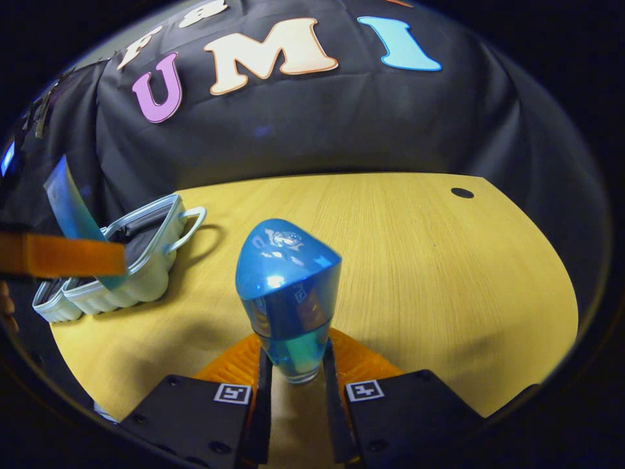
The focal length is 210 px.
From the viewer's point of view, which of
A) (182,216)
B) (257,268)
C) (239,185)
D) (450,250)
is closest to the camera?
(257,268)

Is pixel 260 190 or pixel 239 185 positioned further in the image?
pixel 239 185

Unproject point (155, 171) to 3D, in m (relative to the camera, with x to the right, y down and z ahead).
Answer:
(-0.668, -0.319, 0.684)

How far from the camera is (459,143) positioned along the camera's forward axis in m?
0.44

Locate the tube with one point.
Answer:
[68,208]

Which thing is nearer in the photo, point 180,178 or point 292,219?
point 292,219

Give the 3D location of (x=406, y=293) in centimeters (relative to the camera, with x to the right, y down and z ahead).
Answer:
(10.9, 7.5, 21.5)

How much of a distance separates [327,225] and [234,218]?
0.21 m

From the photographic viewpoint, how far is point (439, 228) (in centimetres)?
30.3

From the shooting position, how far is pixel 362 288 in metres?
0.23

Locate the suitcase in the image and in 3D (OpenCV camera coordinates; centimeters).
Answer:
(140,286), at (-22.8, 7.8, 20.3)

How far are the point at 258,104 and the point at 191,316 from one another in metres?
0.60

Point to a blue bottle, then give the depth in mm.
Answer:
(288, 293), 63 mm

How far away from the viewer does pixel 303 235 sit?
80 mm

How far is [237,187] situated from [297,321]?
62.3 centimetres

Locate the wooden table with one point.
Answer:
(400, 260)

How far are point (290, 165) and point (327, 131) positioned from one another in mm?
162

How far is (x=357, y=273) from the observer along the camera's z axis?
254mm

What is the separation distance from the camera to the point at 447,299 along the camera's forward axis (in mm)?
194

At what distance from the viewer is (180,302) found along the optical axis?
237 millimetres

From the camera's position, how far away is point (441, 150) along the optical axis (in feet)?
1.53
